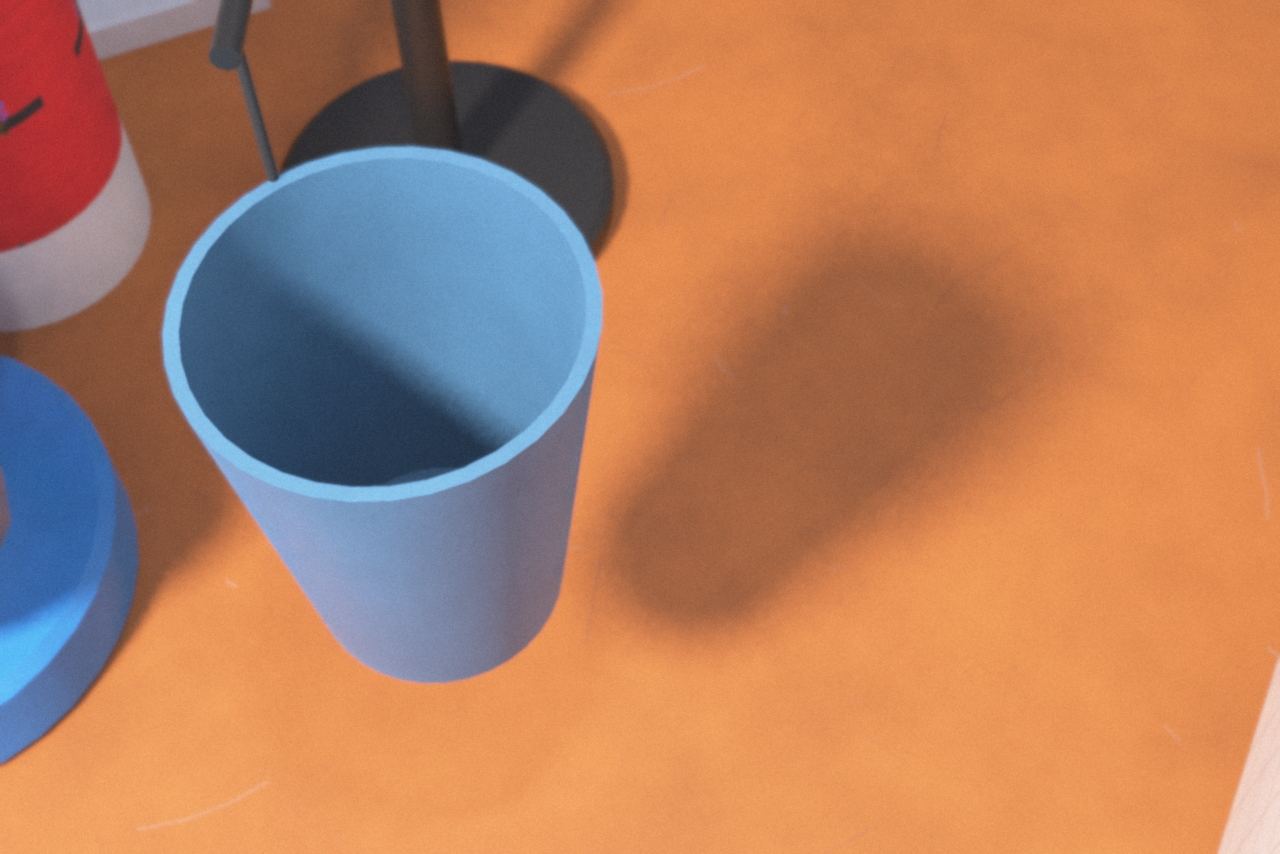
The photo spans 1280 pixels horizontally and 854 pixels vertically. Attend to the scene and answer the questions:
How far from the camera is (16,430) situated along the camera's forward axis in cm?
55.6

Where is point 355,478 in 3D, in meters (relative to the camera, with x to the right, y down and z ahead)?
(-0.066, 0.012, 0.428)

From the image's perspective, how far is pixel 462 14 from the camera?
2.289 feet

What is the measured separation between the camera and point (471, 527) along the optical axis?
34.1cm

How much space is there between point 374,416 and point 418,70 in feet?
0.643

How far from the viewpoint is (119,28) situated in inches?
26.78

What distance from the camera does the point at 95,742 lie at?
1.766ft

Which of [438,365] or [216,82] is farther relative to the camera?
[216,82]

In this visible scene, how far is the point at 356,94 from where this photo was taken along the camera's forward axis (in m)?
0.657

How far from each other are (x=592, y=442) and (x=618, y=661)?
0.078 metres

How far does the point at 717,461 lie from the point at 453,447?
0.556 feet

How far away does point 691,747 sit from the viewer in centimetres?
53.4

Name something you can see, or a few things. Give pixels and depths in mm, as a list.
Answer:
- cup (398, 382): 414 mm

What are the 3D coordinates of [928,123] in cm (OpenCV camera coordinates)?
(10.4, -10.9, 66.4)

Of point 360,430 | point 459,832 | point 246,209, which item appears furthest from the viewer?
point 459,832

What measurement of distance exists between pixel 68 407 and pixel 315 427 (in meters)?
0.186

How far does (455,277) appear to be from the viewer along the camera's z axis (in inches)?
15.27
